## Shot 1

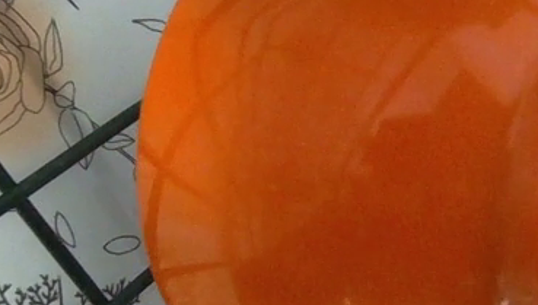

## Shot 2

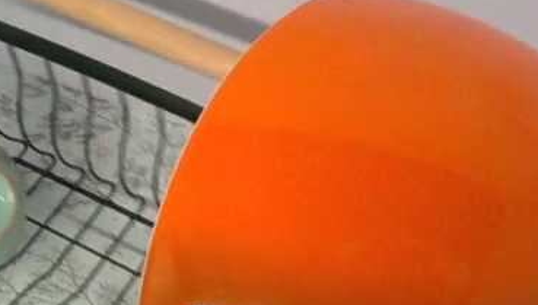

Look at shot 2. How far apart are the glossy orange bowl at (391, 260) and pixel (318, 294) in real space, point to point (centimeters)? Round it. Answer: 1 cm
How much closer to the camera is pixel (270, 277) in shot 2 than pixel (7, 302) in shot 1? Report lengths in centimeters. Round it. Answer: 4 cm
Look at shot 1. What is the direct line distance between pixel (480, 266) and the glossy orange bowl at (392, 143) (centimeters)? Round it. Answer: 2 cm
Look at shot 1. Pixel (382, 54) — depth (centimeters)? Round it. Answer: 8 cm
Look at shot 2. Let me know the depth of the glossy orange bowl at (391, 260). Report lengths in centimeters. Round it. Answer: 8 cm
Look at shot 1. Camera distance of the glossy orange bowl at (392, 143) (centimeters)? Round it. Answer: 8 cm
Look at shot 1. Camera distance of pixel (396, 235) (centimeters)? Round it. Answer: 9 cm
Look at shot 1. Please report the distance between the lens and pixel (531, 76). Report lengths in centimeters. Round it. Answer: 8 cm
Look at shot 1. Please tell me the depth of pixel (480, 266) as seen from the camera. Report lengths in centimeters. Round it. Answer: 9 cm
